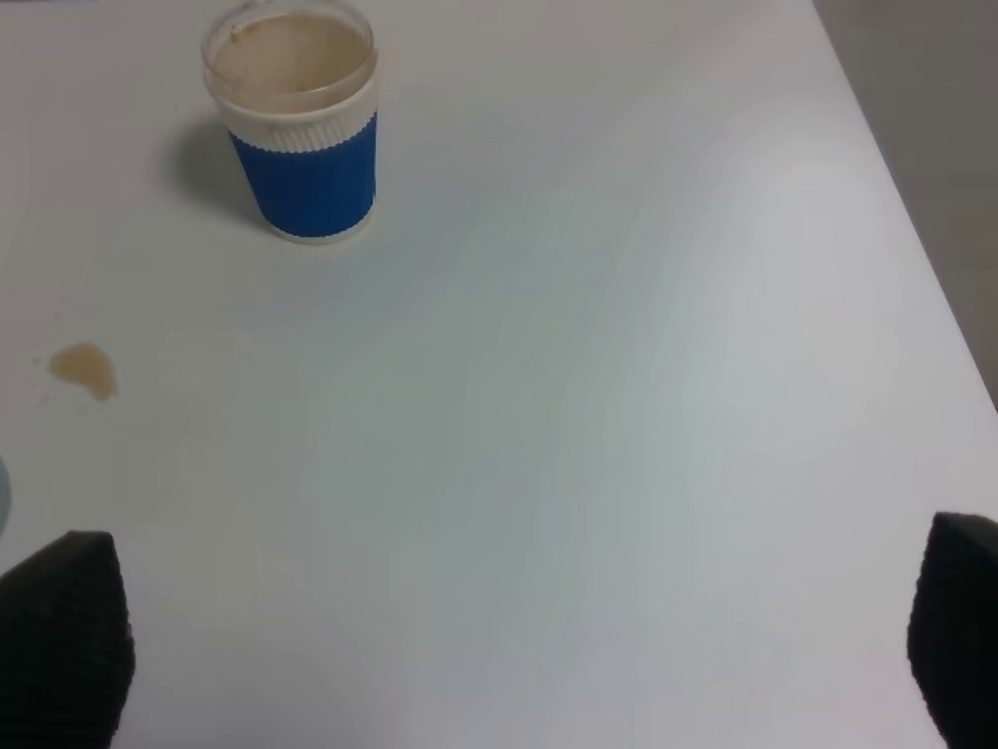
Find the blue-sleeved cup in the camera frame (x right, y down, z forward) and report its coordinates in inches.
(-3.3, -4.2, 15.6)
Report the 3D vector pointing from the gripper's fingertips to the brown puddle. Axes: x right, y down, z forward. Units: inches.
(-7.2, -1.4, 11.4)
